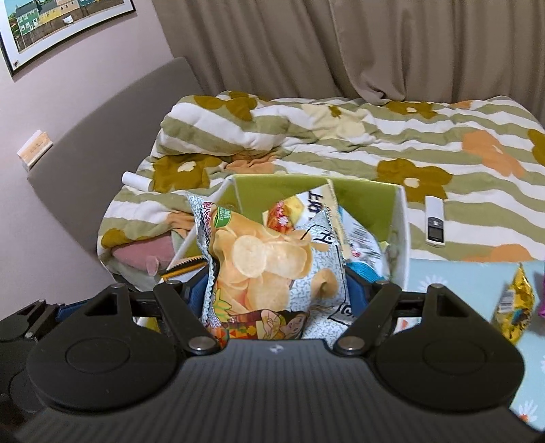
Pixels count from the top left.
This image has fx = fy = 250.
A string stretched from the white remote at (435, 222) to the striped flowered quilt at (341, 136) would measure 0.487 metres.
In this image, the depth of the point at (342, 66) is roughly 1.095 metres.
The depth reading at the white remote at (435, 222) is 0.570 metres.
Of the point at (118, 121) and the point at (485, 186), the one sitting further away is the point at (118, 121).
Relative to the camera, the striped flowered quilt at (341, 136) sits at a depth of 0.908 metres.
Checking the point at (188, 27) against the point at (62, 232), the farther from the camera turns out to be the point at (188, 27).
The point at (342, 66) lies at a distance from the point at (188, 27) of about 0.890 metres.
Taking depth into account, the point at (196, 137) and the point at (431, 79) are 1.119 metres apart.
